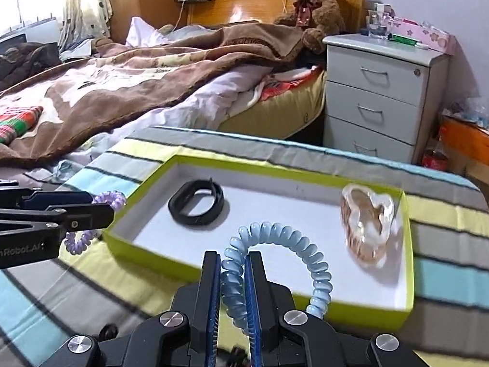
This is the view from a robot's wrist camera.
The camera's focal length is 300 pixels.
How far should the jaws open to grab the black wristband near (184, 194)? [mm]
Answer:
Somewhere near 59 millimetres.
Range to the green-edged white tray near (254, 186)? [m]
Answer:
It's roughly 0.347 metres from the lens.
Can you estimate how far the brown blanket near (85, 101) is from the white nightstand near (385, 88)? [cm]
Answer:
The distance is about 96.8 centimetres.
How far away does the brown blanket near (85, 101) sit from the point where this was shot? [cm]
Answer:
81.8 centimetres from the camera.
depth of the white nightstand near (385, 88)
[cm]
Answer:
I'd say 85.4 centimetres.
